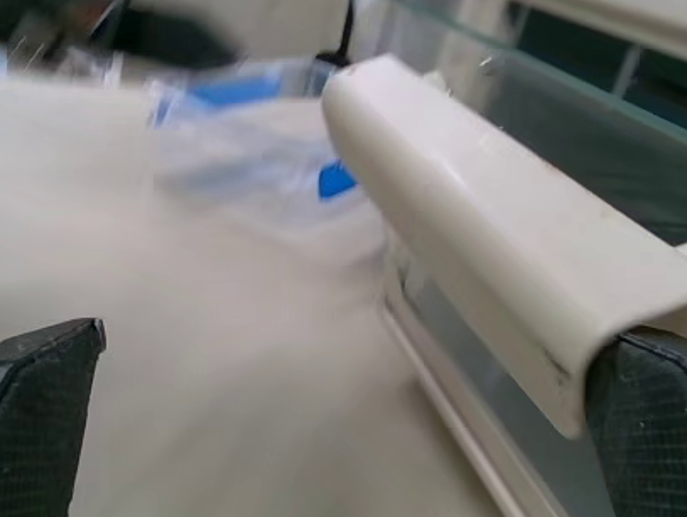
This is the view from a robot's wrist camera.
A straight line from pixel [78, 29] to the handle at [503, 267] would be 19.9cm long.
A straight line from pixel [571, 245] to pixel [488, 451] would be 15.6cm long.
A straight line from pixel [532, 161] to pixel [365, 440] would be 18.9cm long.
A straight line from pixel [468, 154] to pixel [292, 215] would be 34.5cm long.
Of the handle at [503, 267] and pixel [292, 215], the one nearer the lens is the handle at [503, 267].
